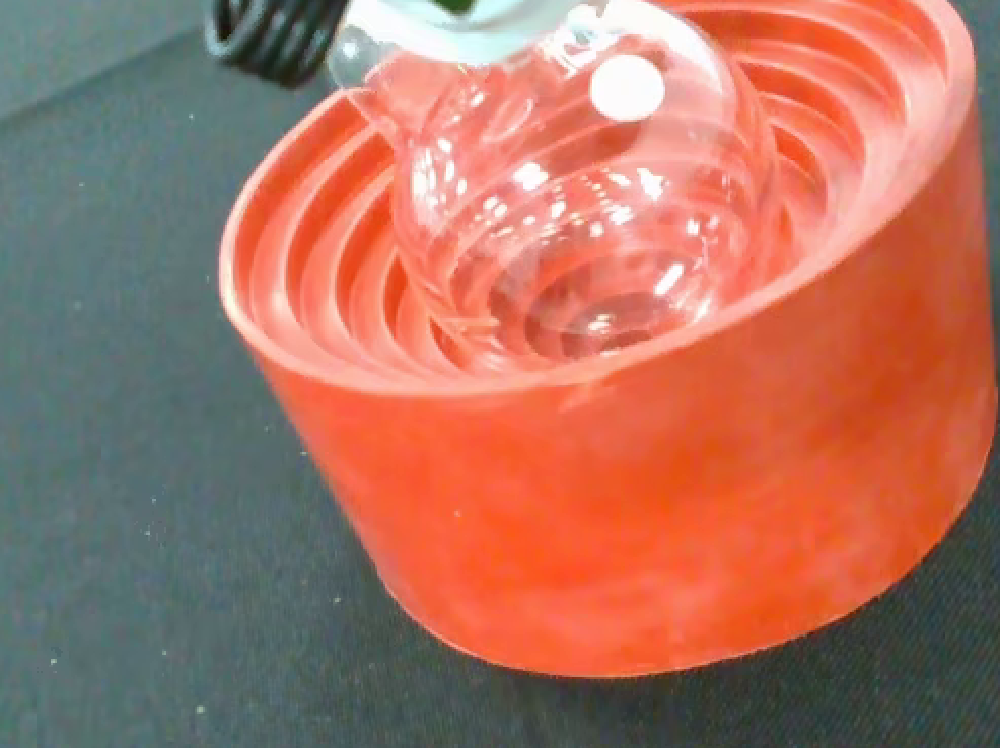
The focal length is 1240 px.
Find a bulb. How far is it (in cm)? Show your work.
Pixel: (587, 203)
Edge pixels: (395, 188), (776, 172)
Size in pixels = √((776 - 395)² + (188 - 172)²) = 381 px
Real size ≈ 4.9 cm
Distance = focal length · real size / size in pixels = 1240 · 4.9 / 381 = 15.9 cm
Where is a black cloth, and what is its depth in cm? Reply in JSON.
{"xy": [147, 710], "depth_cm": 17.9}
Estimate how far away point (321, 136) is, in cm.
18.4
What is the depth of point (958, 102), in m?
0.14
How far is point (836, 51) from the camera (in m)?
0.16
